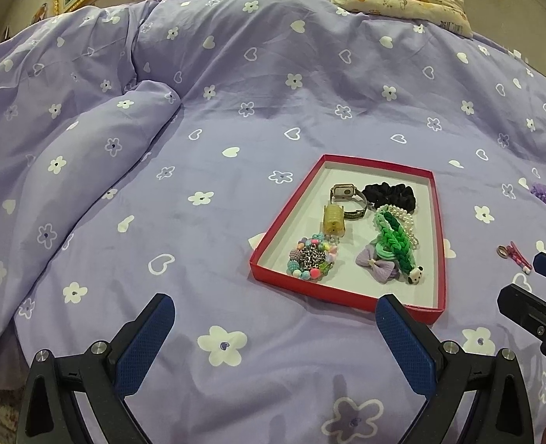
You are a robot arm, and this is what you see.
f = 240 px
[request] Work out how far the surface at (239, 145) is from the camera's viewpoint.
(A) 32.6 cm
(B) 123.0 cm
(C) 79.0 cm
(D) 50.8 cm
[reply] (D) 50.8 cm
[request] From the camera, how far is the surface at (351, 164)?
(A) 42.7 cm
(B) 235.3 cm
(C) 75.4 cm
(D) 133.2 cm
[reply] (A) 42.7 cm
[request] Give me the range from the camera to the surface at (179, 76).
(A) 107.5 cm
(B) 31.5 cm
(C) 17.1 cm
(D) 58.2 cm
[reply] (D) 58.2 cm
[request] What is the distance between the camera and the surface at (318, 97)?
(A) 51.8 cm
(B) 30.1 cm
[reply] (A) 51.8 cm
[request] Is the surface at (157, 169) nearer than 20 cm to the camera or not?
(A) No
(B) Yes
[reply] (A) No
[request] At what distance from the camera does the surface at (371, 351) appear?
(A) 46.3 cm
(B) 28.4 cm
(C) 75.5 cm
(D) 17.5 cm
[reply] (D) 17.5 cm
